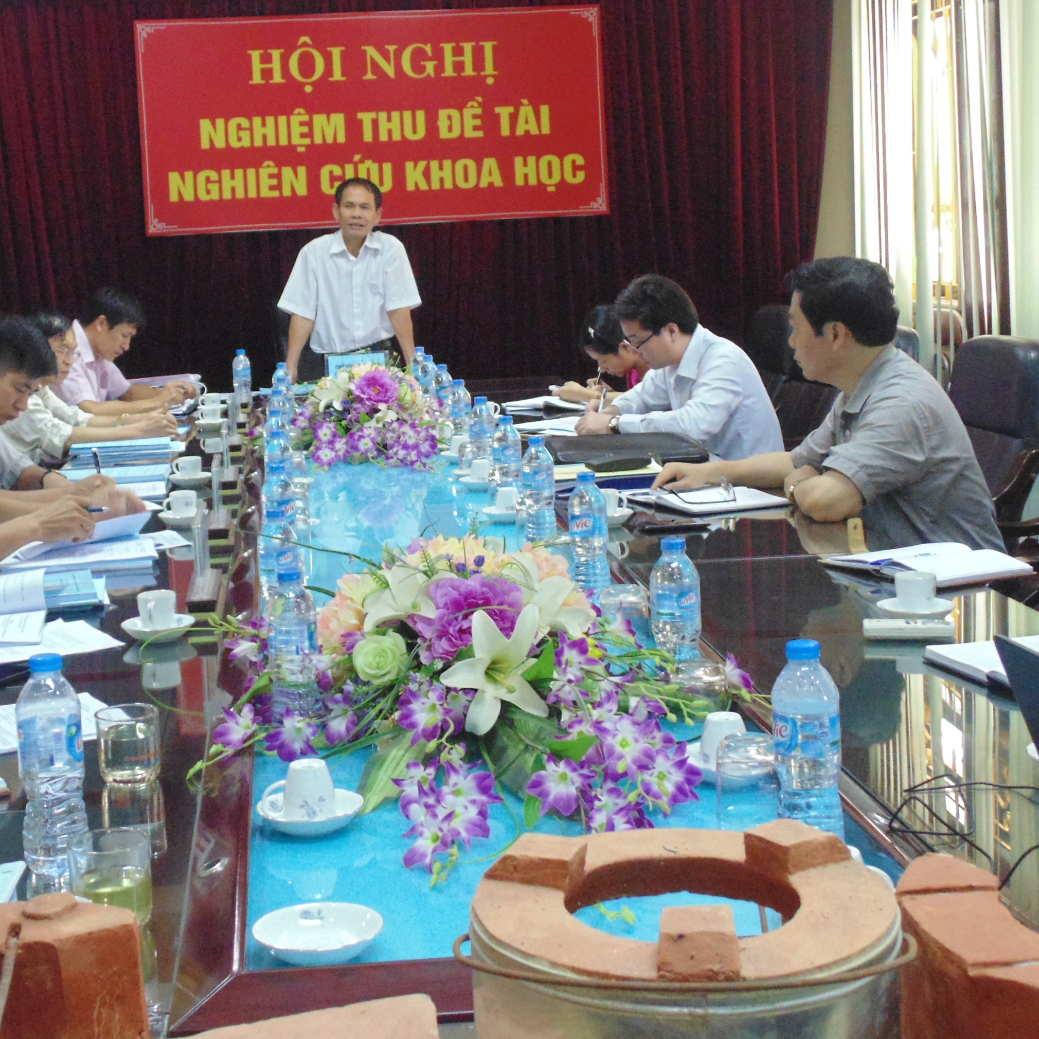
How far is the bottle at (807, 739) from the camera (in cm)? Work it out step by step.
Opposite edges: (804, 638), (812, 826)
Actual span ≈ 18.2 cm
Span in the image = √((812 - 804)² + (826 - 638)²) = 188 px
Focal length ≈ 1840 px
Distance = focal length × actual span / span in the image = 1840 × 18.2 / 188 = 178.1 cm
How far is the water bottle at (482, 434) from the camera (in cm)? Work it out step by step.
Opposite edges: (478, 396), (475, 465)
Actual span ≈ 17.9 cm
Span in the image = √((478 - 475)² + (465 - 396)²) = 69 px
Distance = focal length × actual span / span in the image = 1840 × 17.9 / 69 = 477.3 cm
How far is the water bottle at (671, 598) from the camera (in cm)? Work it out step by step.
Opposite edges: (672, 536), (677, 660)
Actual span ≈ 16.3 cm
Span in the image = √((677 - 672)² + (660 - 536)²) = 124 px
Distance = focal length × actual span / span in the image = 1840 × 16.3 / 124 = 241.9 cm
